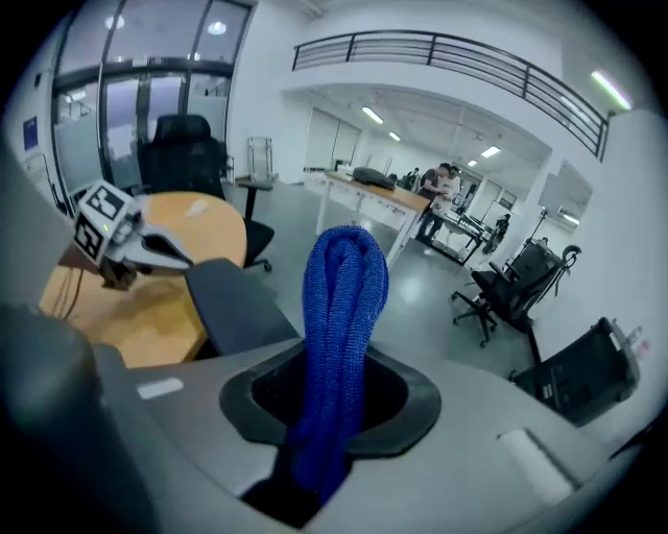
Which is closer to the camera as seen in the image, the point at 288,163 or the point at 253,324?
the point at 253,324

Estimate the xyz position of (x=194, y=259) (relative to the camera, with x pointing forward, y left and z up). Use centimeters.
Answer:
(28.7, 31.6, 0.1)

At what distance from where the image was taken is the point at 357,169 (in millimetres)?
1429

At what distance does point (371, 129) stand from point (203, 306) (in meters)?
7.787

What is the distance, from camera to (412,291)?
4.925ft

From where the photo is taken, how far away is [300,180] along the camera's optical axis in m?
4.784

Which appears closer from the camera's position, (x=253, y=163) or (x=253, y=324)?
(x=253, y=324)

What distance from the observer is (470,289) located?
177.5cm

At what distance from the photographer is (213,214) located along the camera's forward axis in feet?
1.471

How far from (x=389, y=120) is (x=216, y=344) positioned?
19.514 feet

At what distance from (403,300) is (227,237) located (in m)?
1.439

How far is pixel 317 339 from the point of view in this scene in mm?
81

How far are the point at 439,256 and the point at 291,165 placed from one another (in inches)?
179.67

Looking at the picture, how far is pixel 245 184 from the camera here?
857 mm

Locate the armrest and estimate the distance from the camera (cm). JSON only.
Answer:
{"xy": [235, 304], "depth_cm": 16.9}

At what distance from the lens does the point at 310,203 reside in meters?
3.017

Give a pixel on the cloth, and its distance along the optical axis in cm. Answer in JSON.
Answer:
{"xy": [339, 314], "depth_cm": 8.2}

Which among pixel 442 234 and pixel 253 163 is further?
pixel 253 163

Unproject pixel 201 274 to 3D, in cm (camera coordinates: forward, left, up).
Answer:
(18.4, 18.8, -2.1)
